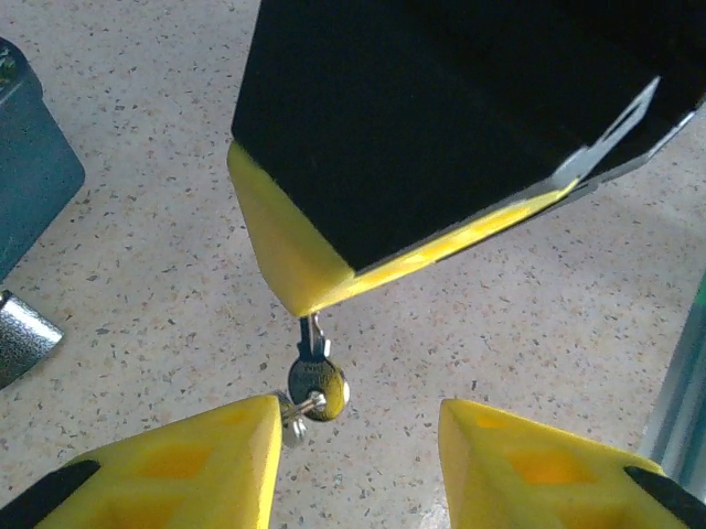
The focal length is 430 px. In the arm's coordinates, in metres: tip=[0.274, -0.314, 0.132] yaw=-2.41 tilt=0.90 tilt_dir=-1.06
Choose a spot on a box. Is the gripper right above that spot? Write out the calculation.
Box: pixel (28, 165)
Where the gripper would land: (296, 431)
Gap right in the image ≈ -0.119 m
Gap up in the image ≈ 0.098 m
Image right, in the arm's axes = (cos(yaw), sin(yaw)) = (cos(-2.41), sin(-2.41)) = (-0.744, -0.668)
Image up, in the arm's axes = (-sin(yaw), cos(yaw)) = (0.668, -0.744)
Move = gap right × image right + gap up × image up = -0.119 × (-0.744, -0.668) + 0.098 × (0.668, -0.744) = (0.154, 0.007) m
Goal = tip + move = (0.274, -0.314) + (0.154, 0.007) = (0.428, -0.307) m
Length of the move = √(0.154² + 0.007²) = 0.154 m
Lined up (within 0.02 m)? 0.154 ≥ 0.02, so no
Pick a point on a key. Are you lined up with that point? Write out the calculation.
Key: pixel (317, 380)
Where the gripper would land: (296, 431)
Gap right in the image ≈ -0.008 m (measured in the arm's xy plane; from this camera angle, the point appears right of the landing spot)
Gap up in the image ≈ 0.010 m
Image right, in the arm's axes = (cos(yaw), sin(yaw)) = (cos(-2.41), sin(-2.41)) = (-0.744, -0.668)
Image up, in the arm's axes = (-sin(yaw), cos(yaw)) = (0.668, -0.744)
Move = gap right × image right + gap up × image up = -0.008 × (-0.744, -0.668) + 0.010 × (0.668, -0.744) = (0.013, -0.002) m
Goal = tip + move = (0.274, -0.314) + (0.013, -0.002) = (0.287, -0.316) m
Length of the move = √(0.013² + (-0.002)²) = 0.013 m
Lined up (within 0.02 m)? 0.013 < 0.02, so yes
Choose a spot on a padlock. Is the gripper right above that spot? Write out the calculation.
Padlock: pixel (22, 336)
Where the gripper would land: (296, 431)
Gap right in the image ≈ -0.113 m
Gap up in the image ≈ 0.034 m
Image right, in the arm's axes = (cos(yaw), sin(yaw)) = (cos(-2.41), sin(-2.41)) = (-0.744, -0.668)
Image up, in the arm's axes = (-sin(yaw), cos(yaw)) = (0.668, -0.744)
Move = gap right × image right + gap up × image up = -0.113 × (-0.744, -0.668) + 0.034 × (0.668, -0.744) = (0.107, 0.050) m
Goal = tip + move = (0.274, -0.314) + (0.107, 0.050) = (0.381, -0.264) m
Length of the move = √(0.107² + 0.050²) = 0.118 m
Lined up (within 0.02 m)? 0.118 ≥ 0.02, so no
